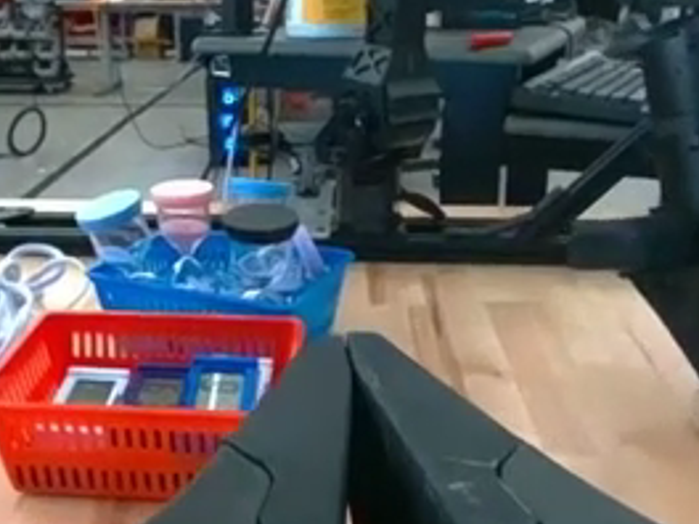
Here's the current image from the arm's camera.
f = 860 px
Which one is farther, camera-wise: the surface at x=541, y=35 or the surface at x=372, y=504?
The surface at x=541, y=35
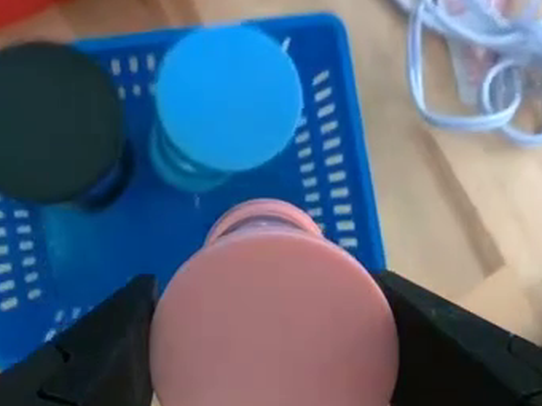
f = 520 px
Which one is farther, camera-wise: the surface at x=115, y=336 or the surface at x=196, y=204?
The surface at x=196, y=204
